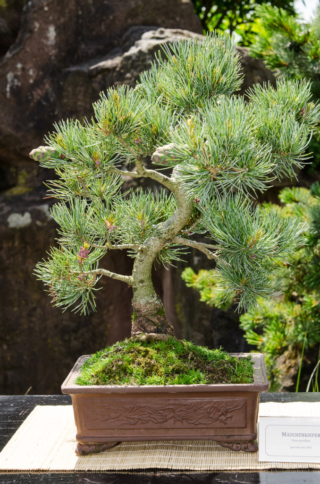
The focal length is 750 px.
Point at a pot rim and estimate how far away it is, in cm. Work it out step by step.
Pixel: (171, 389)
Endpoints: (61, 387), (266, 377)
Size in the image = √((266 − 61)² + (387 − 377)²) = 205 px
Real size ≈ 33.8 cm
Distance = focal length × real size ÷ size in the image = 750 × 33.8 ÷ 205 = 123.7 cm
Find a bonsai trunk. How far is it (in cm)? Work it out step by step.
Pixel: (145, 261)
Endpoints: (141, 338), (176, 167)
Size in the image = √((176 − 141)² + (338 − 167)²) = 175 px
Real size ≈ 31.6 cm
Distance = focal length × real size ÷ size in the image = 750 × 31.6 ÷ 175 = 135.4 cm
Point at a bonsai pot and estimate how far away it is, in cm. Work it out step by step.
Pixel: (167, 412)
Endpoints: (74, 414), (257, 409)
Size in the image = √((257 − 74)² + (414 − 409)²) = 183 px
Real size ≈ 30.4 cm
Distance = focal length × real size ÷ size in the image = 750 × 30.4 ÷ 183 = 124.6 cm
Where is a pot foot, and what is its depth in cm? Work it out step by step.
Pixel: (93, 447)
Endpoints: (75, 451), (120, 442)
Size in the image = √((120 − 75)² + (451 − 442)²) = 46 px
Real size ≈ 7.8 cm
Distance = focal length × real size ÷ size in the image = 750 × 7.8 ÷ 46 = 127.2 cm
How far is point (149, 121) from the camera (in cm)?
127.0
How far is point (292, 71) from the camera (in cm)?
177.5
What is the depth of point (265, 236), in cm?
122.1
